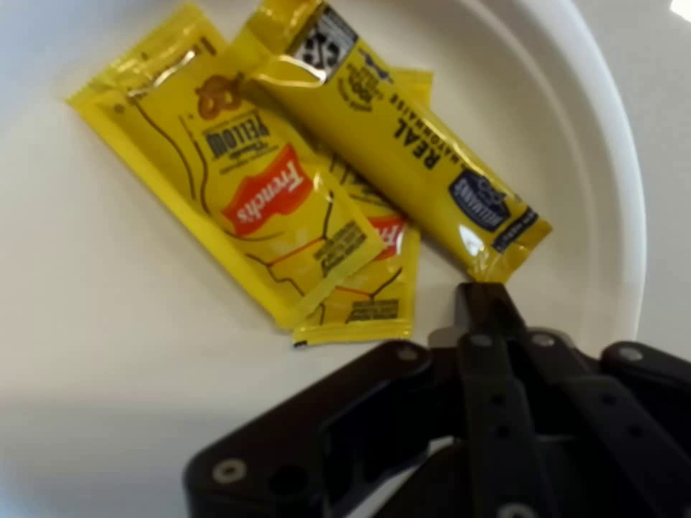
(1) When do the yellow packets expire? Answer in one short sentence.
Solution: I can't tell their expiry date from this photo.
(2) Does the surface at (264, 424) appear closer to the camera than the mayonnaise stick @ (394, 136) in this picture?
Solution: Yes.
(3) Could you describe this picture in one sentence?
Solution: Two yellow French's mustard packets and a Hellmann's mayonnaise packet lie on a white plate, with a black gripper at the bottom of the view.
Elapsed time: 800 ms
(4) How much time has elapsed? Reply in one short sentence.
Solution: The elapsed time is 800 ms.
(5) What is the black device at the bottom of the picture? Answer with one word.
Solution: Gripper
